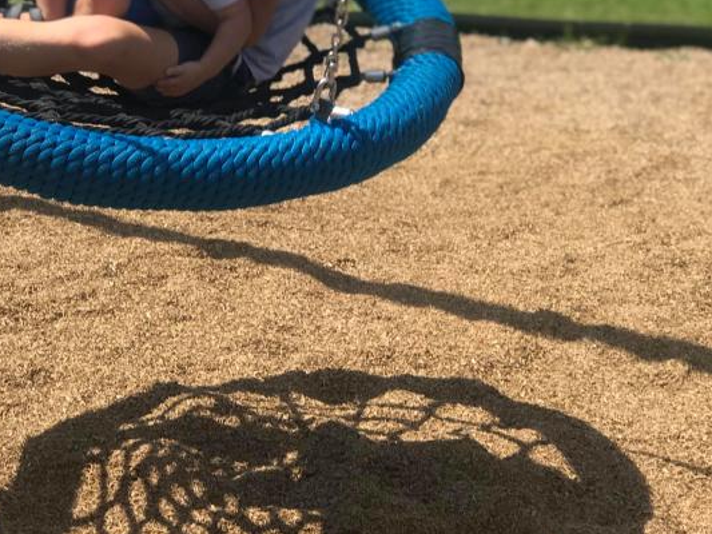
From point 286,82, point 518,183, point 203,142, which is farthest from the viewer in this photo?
point 286,82

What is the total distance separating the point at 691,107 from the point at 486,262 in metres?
1.59

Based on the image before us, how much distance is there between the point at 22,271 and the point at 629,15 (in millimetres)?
3603

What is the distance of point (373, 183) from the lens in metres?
4.68

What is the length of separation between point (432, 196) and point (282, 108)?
5.04 feet

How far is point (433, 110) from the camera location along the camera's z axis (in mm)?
3018

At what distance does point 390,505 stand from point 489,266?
116 centimetres

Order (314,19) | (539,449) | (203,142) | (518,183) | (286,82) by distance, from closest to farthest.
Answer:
(203,142)
(539,449)
(314,19)
(518,183)
(286,82)

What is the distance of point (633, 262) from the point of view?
13.8 feet

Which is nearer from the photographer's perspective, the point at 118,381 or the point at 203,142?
the point at 203,142

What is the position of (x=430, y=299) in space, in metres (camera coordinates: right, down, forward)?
(0.18, 0.08, 3.95)

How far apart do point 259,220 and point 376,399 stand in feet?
3.31

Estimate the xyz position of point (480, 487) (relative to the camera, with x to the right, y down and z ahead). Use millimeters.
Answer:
(245, 436, 3190)

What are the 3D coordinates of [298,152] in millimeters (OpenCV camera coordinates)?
(-96, -191, 2679)

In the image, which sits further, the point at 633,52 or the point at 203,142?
the point at 633,52

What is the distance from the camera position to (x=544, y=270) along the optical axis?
163 inches

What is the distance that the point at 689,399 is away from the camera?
11.6 ft

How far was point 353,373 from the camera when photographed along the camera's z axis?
361cm

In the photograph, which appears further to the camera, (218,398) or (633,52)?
(633,52)

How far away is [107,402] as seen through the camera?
344 centimetres

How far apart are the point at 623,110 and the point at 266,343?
211 cm

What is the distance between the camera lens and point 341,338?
12.3 ft

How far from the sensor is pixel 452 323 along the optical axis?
3847 mm
